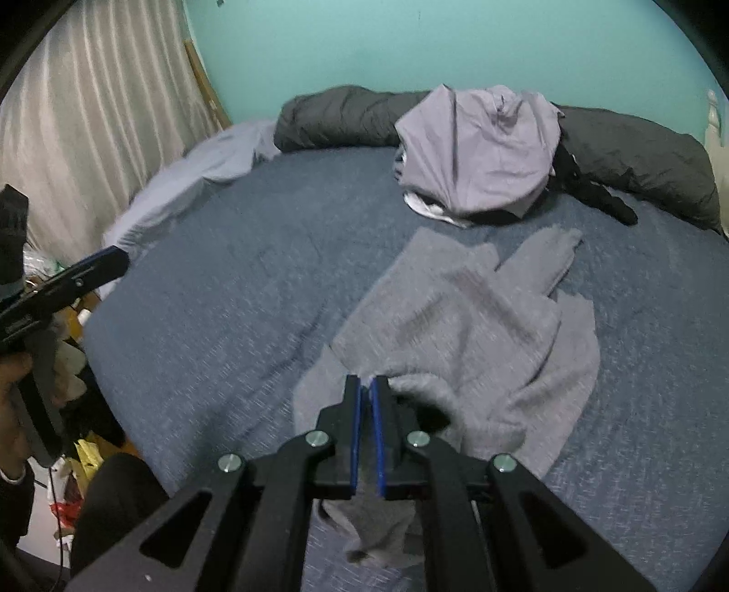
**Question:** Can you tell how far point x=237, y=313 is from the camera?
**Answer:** Roughly 479 mm

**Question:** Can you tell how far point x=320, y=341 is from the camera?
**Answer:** Roughly 399 mm

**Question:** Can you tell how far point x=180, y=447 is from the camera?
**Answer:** Roughly 315 mm

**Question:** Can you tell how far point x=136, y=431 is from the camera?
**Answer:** Roughly 341 mm

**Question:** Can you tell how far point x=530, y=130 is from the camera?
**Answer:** Roughly 430 mm

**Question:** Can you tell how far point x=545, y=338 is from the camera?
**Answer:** Roughly 287 mm

